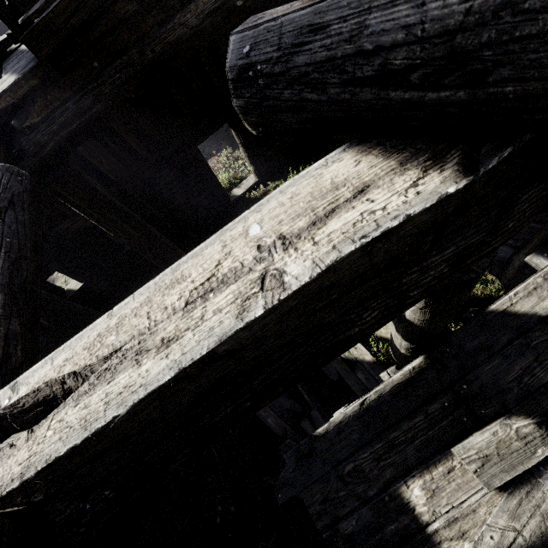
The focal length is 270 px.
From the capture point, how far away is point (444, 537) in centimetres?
261

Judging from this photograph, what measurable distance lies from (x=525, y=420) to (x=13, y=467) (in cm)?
385

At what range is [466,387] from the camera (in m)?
3.01

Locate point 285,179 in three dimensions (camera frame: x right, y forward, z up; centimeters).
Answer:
(38, 890, 307)

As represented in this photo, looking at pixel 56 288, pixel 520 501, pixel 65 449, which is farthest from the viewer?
pixel 56 288

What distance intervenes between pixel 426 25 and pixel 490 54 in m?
0.18

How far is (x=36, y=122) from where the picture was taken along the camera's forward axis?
10.8 feet

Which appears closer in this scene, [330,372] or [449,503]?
[449,503]

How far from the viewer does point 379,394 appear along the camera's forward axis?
10.7 ft

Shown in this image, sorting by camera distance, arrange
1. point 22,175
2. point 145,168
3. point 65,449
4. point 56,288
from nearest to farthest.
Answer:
point 65,449 → point 22,175 → point 145,168 → point 56,288

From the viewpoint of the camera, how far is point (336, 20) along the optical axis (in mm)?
833

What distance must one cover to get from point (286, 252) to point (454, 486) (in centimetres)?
334

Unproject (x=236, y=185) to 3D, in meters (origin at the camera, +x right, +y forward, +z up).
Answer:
(-1.30, 9.59, 3.10)

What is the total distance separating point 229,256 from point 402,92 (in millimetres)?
737

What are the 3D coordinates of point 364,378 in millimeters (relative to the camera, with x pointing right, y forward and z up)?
(1764, 5352, -2049)

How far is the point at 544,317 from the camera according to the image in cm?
302

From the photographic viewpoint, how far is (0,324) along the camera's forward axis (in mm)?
1438

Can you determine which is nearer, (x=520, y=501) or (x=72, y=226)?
(x=520, y=501)

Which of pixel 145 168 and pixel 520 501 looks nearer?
pixel 520 501

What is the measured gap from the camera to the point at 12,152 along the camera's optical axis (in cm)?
337

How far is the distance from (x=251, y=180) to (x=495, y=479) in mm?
8780

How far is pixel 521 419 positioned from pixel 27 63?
6.42m

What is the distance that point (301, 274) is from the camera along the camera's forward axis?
874mm
